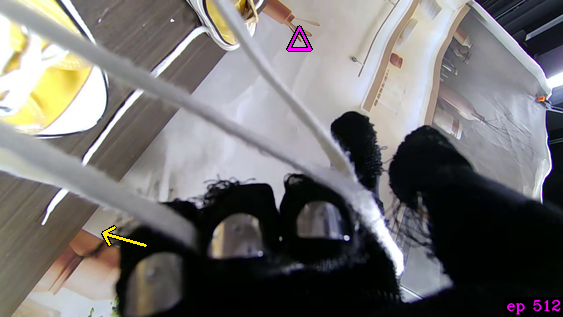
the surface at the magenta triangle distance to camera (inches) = 22
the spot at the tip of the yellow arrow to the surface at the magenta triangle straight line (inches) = 22
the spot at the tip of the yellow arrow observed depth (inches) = 15
